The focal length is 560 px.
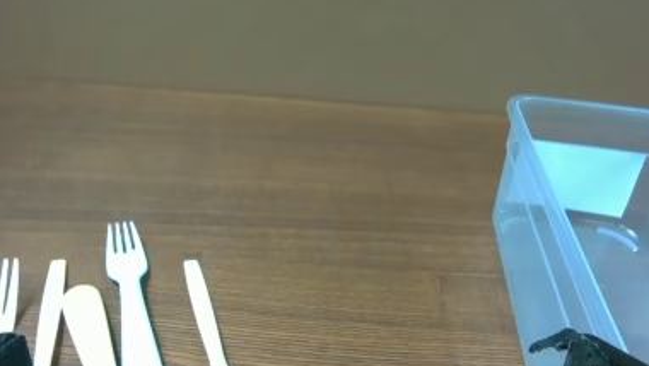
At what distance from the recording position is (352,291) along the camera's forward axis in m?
0.363

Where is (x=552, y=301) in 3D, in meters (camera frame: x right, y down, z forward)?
(0.111, 0.058, 0.277)

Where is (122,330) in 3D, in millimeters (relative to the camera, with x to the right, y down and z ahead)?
(-116, 84, 315)

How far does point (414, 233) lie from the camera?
424 mm

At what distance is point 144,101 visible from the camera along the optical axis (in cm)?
58.1

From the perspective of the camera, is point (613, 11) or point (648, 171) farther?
point (613, 11)

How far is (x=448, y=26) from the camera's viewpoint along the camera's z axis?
576mm

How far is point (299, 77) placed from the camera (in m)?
0.609

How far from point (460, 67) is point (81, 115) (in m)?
0.398

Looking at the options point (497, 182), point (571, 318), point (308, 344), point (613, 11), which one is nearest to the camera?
point (571, 318)

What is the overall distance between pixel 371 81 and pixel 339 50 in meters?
0.051

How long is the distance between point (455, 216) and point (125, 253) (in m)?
0.251

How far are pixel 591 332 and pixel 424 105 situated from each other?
43.6 centimetres

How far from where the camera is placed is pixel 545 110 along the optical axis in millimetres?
410

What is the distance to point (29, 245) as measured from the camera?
370 mm

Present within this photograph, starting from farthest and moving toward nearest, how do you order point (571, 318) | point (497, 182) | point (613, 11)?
point (613, 11) > point (497, 182) > point (571, 318)

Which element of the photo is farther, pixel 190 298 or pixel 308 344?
pixel 190 298

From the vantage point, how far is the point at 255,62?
0.599m

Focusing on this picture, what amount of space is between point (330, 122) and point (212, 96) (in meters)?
0.138

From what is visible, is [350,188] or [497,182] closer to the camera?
[350,188]

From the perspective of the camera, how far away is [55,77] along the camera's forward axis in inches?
24.09

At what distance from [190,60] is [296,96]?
0.404ft

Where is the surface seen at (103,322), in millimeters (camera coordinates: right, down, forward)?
(-126, 79, 312)
